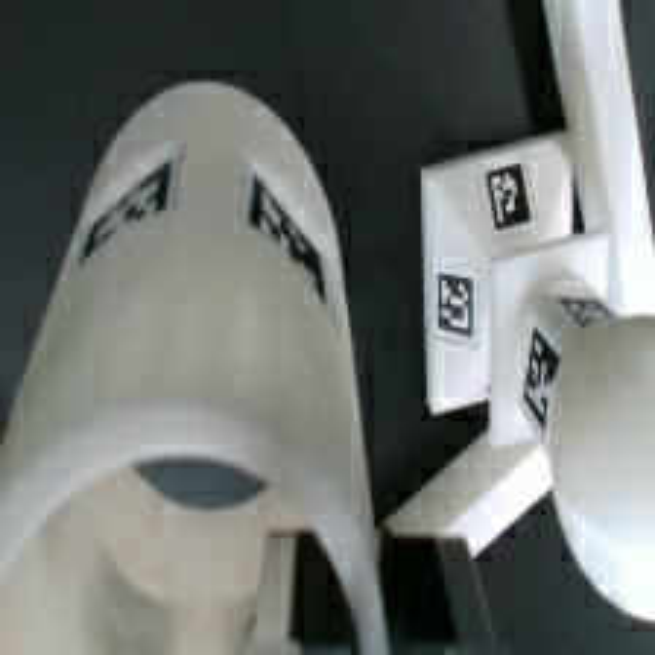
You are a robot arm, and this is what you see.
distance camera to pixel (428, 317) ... 27.6 centimetres
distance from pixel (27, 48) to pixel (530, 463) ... 29.9 centimetres
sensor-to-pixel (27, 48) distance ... 22.9 centimetres
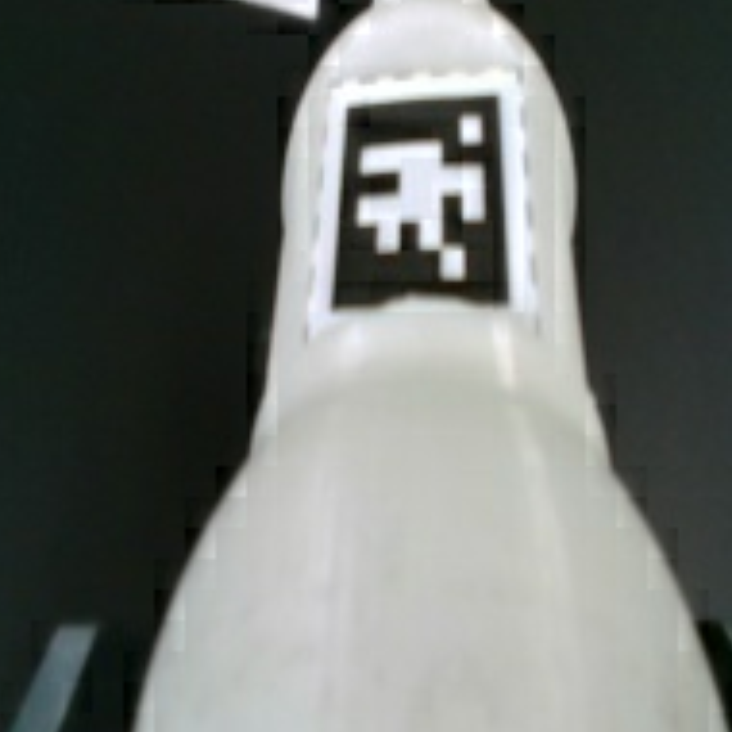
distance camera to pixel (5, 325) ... 15.8 centimetres
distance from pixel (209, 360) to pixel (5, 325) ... 5.1 centimetres
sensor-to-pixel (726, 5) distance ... 22.0 centimetres
